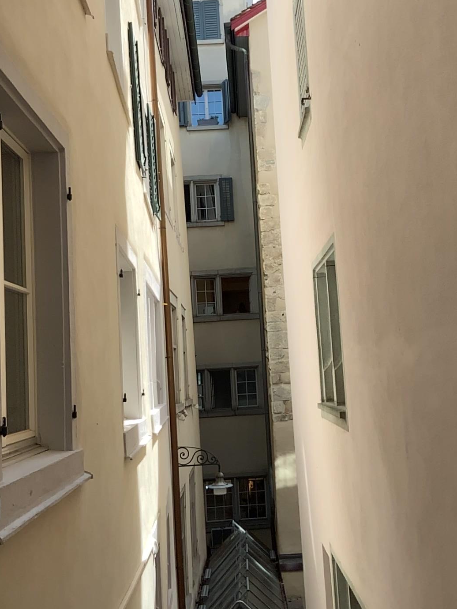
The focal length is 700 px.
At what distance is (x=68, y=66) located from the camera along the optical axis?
3.77 meters

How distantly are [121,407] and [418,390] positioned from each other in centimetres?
245

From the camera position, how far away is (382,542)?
4.02 metres

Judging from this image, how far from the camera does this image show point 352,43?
4.12 m

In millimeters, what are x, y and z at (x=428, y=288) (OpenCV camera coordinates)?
(822, -67, 2860)

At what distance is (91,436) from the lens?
4.05m

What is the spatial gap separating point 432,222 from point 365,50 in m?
1.43

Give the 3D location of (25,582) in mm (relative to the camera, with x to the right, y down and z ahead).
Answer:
(-746, 1021, 2646)

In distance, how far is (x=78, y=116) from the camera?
3930 millimetres

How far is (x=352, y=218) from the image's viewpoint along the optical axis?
446cm

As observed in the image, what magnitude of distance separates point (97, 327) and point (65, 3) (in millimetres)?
1869

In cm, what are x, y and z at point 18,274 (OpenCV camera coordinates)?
(-105, -15, 359)

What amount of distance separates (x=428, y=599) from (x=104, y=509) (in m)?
1.92

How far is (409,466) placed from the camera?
3.36 meters

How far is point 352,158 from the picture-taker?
4.29 m

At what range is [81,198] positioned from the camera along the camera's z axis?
3984 millimetres
